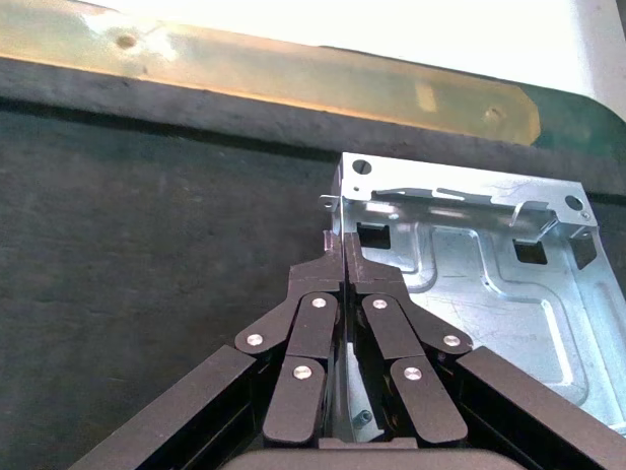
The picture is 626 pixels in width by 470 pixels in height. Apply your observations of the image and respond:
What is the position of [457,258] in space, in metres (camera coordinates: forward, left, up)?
(0.184, -0.060, -0.010)

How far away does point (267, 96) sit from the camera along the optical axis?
0.222m

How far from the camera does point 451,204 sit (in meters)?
0.184

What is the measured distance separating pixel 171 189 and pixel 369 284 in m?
0.109

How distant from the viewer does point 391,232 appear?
183 mm

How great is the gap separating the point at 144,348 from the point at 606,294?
18.6cm

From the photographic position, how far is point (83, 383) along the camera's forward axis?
0.524ft

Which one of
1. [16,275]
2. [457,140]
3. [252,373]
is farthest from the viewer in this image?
[457,140]

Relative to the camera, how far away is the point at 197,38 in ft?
0.739

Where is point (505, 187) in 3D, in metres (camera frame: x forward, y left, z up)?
(0.183, -0.080, 0.020)

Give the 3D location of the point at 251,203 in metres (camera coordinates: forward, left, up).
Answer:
(0.199, 0.028, 0.014)

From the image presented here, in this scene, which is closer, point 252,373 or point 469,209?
point 252,373

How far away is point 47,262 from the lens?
0.564 ft

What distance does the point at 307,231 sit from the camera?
20.0 centimetres

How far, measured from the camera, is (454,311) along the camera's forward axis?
0.175m

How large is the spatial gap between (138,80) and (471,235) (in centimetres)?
16.4

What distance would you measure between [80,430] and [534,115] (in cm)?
27.1

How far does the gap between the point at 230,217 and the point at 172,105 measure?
0.060 metres

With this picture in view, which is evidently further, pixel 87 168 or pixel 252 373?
pixel 87 168

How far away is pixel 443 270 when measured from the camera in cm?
18.1

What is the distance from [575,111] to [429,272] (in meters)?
0.167

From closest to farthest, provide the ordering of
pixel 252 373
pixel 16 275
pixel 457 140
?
1. pixel 252 373
2. pixel 16 275
3. pixel 457 140
